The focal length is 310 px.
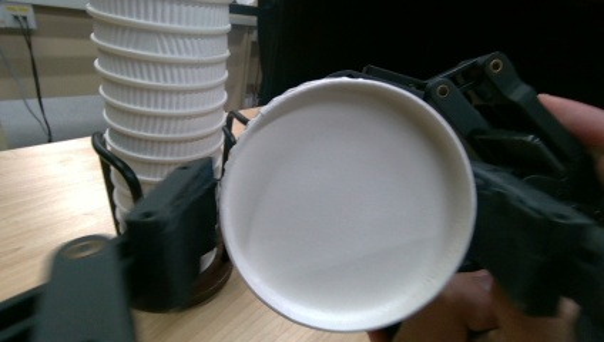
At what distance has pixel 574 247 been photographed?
61mm

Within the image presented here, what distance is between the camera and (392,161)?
0.276ft

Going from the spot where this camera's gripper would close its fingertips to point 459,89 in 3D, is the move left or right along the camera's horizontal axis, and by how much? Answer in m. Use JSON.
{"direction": "right", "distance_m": 0.051}

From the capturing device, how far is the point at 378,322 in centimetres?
7.6

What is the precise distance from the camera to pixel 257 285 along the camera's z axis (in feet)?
0.26

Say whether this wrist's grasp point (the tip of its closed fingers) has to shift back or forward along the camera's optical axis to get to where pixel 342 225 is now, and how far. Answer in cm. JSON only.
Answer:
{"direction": "back", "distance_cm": 2.9}

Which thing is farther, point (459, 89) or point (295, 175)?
point (459, 89)

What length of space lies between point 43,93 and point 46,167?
1.18 m

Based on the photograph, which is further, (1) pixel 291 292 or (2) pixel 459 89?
(2) pixel 459 89

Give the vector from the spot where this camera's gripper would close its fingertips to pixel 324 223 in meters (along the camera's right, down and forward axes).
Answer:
(-0.004, 0.008, -0.028)

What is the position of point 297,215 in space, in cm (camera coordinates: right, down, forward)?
(-0.1, 1.2, 8.4)

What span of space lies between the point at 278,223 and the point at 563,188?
10.8cm

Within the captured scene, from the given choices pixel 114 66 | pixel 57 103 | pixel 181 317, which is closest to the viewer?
pixel 114 66

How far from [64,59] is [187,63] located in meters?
1.45

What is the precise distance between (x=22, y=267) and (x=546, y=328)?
340 millimetres

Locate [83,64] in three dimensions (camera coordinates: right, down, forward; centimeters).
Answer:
(-92.0, -44.7, 129.7)

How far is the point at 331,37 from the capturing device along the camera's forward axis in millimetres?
1289

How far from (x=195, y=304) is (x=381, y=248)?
217 millimetres

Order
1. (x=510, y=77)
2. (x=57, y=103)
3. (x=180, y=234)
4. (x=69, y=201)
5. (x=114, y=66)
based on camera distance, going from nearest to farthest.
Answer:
1. (x=180, y=234)
2. (x=510, y=77)
3. (x=114, y=66)
4. (x=69, y=201)
5. (x=57, y=103)

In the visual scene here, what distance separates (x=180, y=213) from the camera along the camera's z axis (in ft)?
0.24

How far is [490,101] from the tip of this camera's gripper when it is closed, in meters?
0.07

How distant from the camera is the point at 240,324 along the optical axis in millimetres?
244

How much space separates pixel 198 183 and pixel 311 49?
1441mm

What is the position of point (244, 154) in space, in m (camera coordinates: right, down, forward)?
(-0.015, -0.004, 0.083)

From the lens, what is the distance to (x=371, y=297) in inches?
3.21

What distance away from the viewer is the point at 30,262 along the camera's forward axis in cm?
25.6

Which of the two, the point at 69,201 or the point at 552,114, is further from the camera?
the point at 69,201
